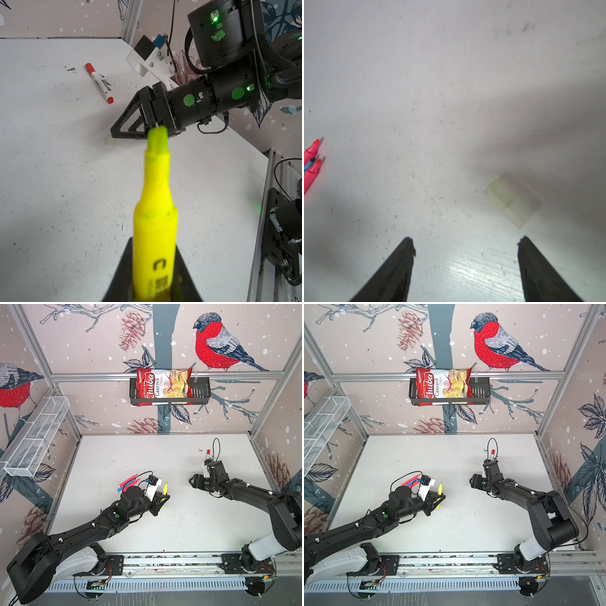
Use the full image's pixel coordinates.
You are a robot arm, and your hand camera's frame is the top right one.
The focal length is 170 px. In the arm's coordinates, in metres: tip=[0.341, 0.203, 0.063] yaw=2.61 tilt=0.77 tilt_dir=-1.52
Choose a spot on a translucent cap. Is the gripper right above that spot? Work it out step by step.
Translucent cap: at (511, 200)
Spot straight below the gripper: (494, 222)
Error right in the picture ≈ 0.015 m
Error up in the picture ≈ 0.018 m
Picture right, in the arm's axes = (cos(yaw), sin(yaw)) = (cos(2.61), sin(2.61)) = (-0.862, 0.507)
Picture up, in the arm's axes = (-sin(yaw), cos(yaw)) = (-0.507, -0.862)
Move = error right · picture right + error up · picture up = 0.015 · (-0.862, 0.507) + 0.018 · (-0.507, -0.862) = (-0.022, -0.008) m
New position = tip + move = (0.341, 0.203) + (-0.022, -0.008) = (0.319, 0.195) m
Distance to move = √((-0.022)² + (-0.008)²) = 0.023 m
Lined up (within 0.02 m)? 0.023 ≥ 0.02, so no
